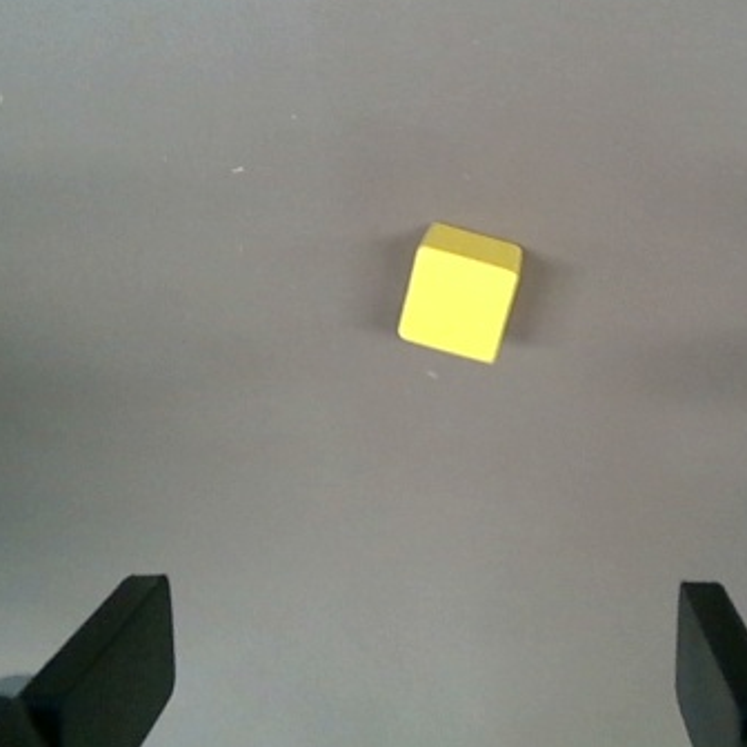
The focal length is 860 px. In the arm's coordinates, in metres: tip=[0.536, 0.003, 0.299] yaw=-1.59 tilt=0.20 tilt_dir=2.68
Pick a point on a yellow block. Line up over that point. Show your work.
Yellow block: pixel (467, 274)
Going straight down, the gripper lands at: (512, 235)
Error right in the image: about -0.019 m
Error up in the image: about -0.008 m
Image right, in the arm's axes = (cos(yaw), sin(yaw)) = (cos(-1.59), sin(-1.59)) = (-0.019, -1.000)
Image up, in the arm's axes = (-sin(yaw), cos(yaw)) = (1.000, -0.019)
Move = error right * image right + error up * image up = -0.019 * (-0.019, -1.000) + (-0.008) * (1.000, -0.019) = (-0.008, 0.019) m
Target = tip + move = (0.536, 0.003) + (-0.008, 0.019) = (0.528, 0.022) m
Distance to move = sqrt((-0.008)^2 + 0.019^2) = 0.021 m
Lined up to begin with (within 0.02 m)? 0.021 >= 0.02, so no
